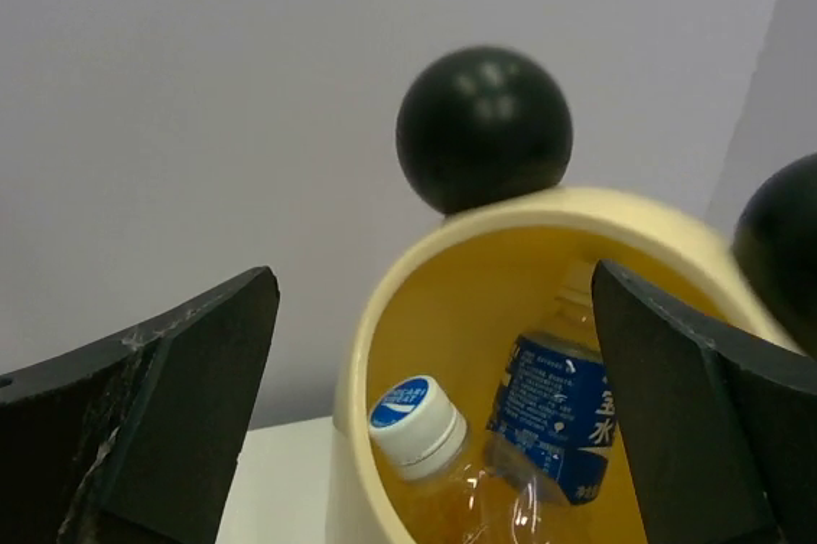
Operator: What width must the gripper clear to close on the white cap at (416, 414), in cm?
Robot: 2.7 cm.
Operator: distance from camera to the blue-label bottle at (566, 411), in cm?
Robot: 25.4 cm.
Operator: The white cap at (416, 414) — depth, in cm?
Robot: 18.8 cm.
